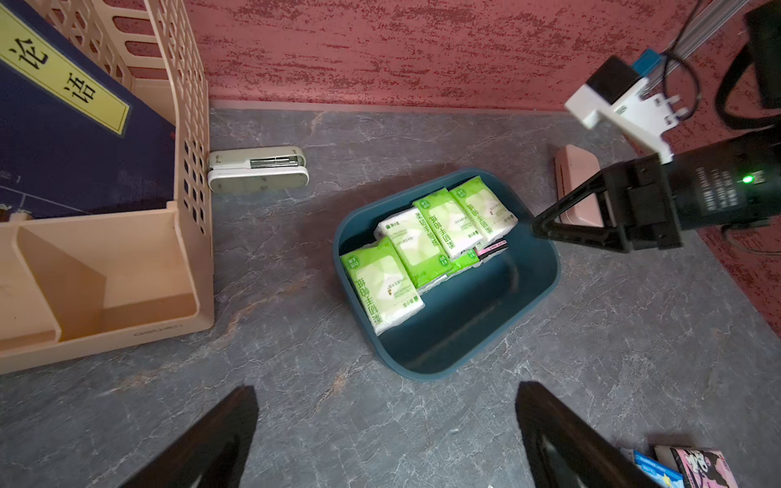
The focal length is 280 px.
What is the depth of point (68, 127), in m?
0.200
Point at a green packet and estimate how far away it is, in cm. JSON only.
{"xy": [391, 302], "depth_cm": 24.3}
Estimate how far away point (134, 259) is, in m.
0.230
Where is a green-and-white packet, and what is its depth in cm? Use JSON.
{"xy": [457, 232], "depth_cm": 30.0}
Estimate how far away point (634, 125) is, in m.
0.231
